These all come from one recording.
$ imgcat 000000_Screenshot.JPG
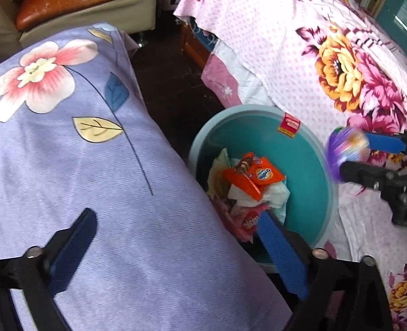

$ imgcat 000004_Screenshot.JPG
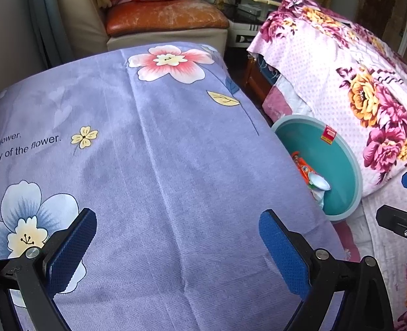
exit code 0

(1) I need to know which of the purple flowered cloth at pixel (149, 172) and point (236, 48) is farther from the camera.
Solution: Point (236, 48).
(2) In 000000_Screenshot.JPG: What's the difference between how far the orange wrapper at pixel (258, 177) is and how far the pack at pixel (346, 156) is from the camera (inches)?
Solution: 7.4 in.
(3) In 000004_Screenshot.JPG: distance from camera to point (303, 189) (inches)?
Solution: 9.2 in.
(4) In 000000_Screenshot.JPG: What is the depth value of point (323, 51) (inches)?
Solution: 10.0 in.
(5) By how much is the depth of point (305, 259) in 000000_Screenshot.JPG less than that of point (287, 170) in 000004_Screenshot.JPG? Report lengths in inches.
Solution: 6.8 in.
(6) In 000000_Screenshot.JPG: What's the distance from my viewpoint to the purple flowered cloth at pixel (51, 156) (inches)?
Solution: 5.6 in.
